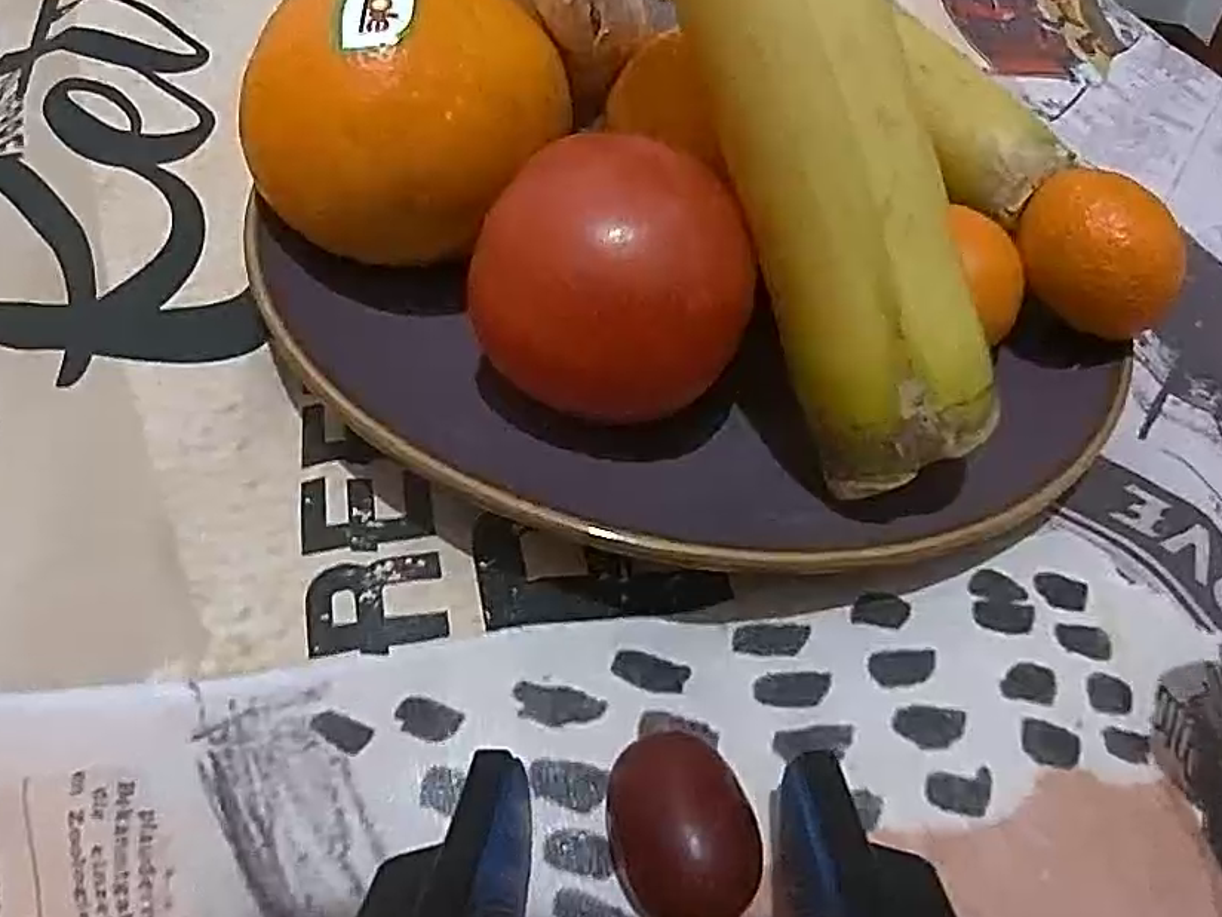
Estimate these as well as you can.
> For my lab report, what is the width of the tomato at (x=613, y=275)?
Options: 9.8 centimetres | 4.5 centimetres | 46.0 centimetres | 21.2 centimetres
4.5 centimetres
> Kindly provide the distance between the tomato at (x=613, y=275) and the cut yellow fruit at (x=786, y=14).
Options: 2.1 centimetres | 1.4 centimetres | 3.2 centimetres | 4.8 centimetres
4.8 centimetres
